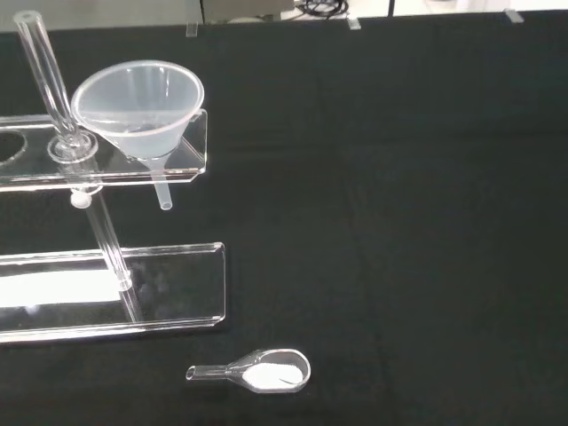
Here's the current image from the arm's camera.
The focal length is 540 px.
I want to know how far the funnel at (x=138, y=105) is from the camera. 0.412 m.
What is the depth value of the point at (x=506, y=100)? 0.768 m.
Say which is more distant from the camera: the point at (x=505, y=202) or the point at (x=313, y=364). The point at (x=505, y=202).
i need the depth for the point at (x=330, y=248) 0.578 m.
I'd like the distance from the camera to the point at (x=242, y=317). 0.517 m.
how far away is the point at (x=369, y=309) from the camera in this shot 0.525 m.
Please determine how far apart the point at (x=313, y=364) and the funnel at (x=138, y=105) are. 0.266 m.
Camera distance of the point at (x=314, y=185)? 0.644 m.
